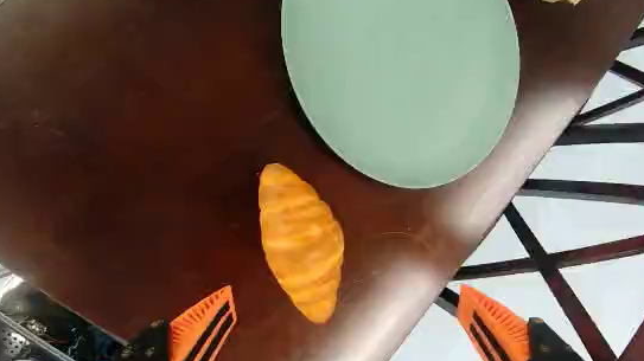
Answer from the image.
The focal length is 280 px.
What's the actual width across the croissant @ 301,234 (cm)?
roughly 6.5 cm

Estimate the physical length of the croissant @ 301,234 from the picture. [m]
Approximately 0.122 m.

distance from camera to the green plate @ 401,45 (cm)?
I'd say 27.2 cm.

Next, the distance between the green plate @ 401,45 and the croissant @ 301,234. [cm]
roughly 20.8 cm

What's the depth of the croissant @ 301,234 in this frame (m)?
It's 0.220 m away.

